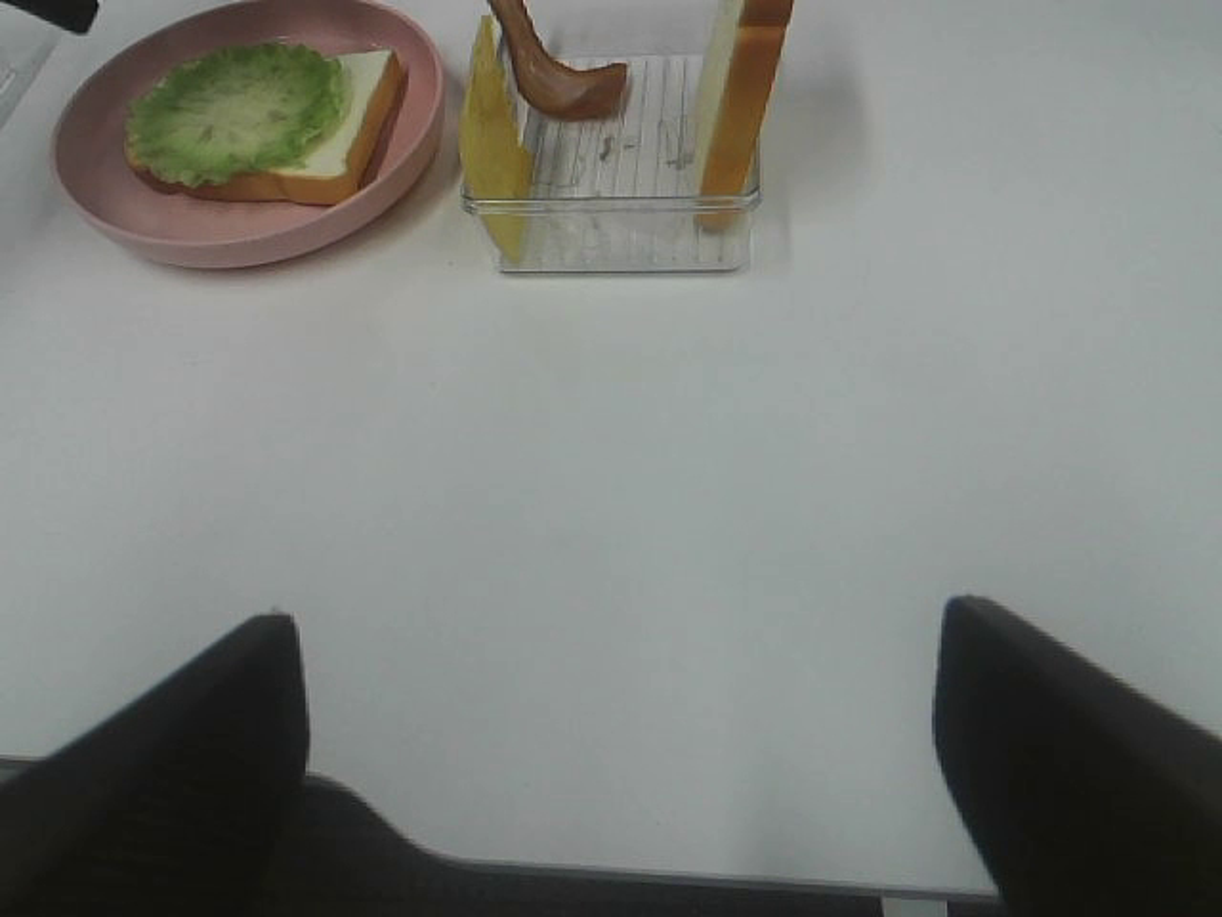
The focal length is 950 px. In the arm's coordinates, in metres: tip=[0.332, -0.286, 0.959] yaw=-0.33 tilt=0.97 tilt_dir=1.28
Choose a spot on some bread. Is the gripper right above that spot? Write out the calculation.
Bread: at (329, 176)
Going straight down, the gripper lands: below the picture
Error right in the picture ≈ -0.139 m
Error up in the picture ≈ 0.323 m
Picture right, in the arm's axes = (cos(yaw), sin(yaw)) = (cos(-0.33), sin(-0.33)) = (0.946, -0.324)
Picture up, in the arm's axes = (-sin(yaw), cos(yaw)) = (0.324, 0.946)
Move = error right × picture right + error up × picture up = -0.139 × (0.946, -0.324) + 0.323 × (0.324, 0.946) = (-0.027, 0.351) m
Target = tip + move = (0.332, -0.286) + (-0.027, 0.351) = (0.305, 0.065) m
Distance to move = √((-0.027)² + 0.351²) = 0.352 m
Lined up (within 0.02 m)? 0.352 ≥ 0.02, so no
